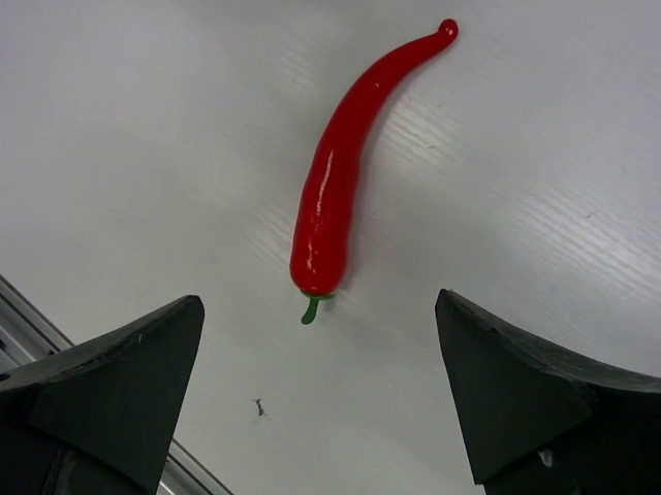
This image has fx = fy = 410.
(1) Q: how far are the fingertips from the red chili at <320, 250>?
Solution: 6.5 cm
